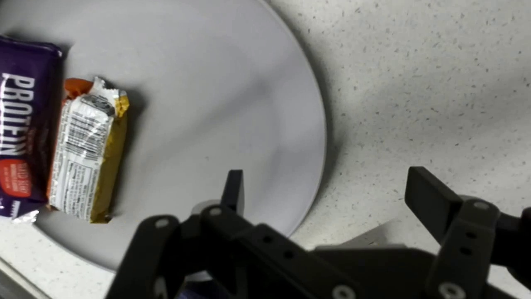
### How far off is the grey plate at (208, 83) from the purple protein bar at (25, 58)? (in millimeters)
121

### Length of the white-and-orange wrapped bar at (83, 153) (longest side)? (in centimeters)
11.1

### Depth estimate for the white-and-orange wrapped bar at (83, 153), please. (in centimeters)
21.5

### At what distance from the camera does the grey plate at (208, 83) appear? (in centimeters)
22.0

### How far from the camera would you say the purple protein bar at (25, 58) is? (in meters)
0.203

